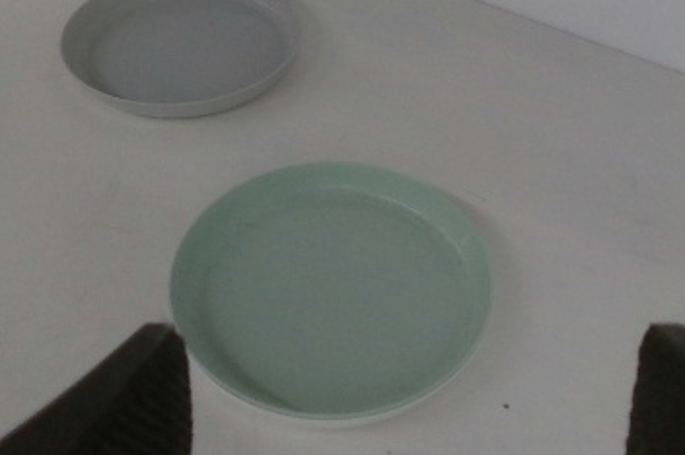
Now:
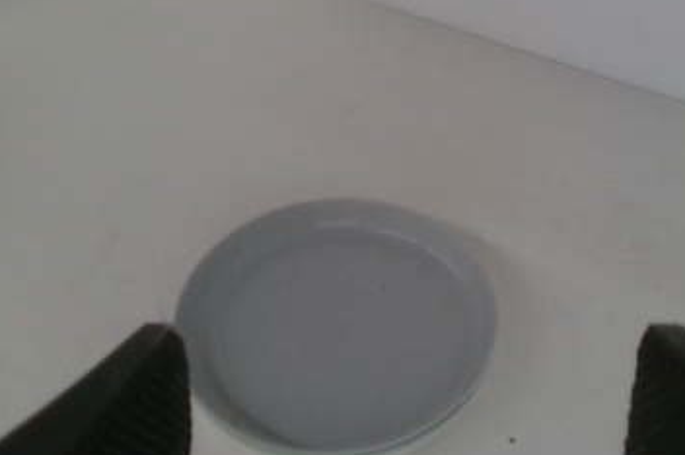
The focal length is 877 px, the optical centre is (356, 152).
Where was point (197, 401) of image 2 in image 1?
[192, 357]
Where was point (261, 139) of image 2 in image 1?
[262, 99]
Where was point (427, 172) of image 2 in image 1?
[428, 138]
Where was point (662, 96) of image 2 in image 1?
[668, 70]
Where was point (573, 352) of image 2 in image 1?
[569, 322]
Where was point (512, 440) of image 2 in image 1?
[506, 406]
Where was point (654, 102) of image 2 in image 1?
[660, 76]
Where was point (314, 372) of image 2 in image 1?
[309, 333]
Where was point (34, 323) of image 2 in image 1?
[29, 275]
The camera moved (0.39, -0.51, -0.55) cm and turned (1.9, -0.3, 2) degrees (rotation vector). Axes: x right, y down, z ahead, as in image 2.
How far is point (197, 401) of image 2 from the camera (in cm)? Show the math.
Match in image 1: (192, 357)
Lens distortion: small
Corrected for the turn = (192, 357) rotated by (-1.9, 0.3, -2) degrees = (203, 393)
Disparity in y = 393 - 401 = -8 px, too small to triangulate
Depth ≈ 47.8 cm
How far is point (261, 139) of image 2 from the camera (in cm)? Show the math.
Match in image 1: (262, 99)
Lens distortion: small
Corrected for the turn = (262, 99) rotated by (-1.9, 0.3, -2) degrees = (265, 131)
Disparity in y = 131 - 139 = -8 px, too small to triangulate
Depth ≈ 66.3 cm
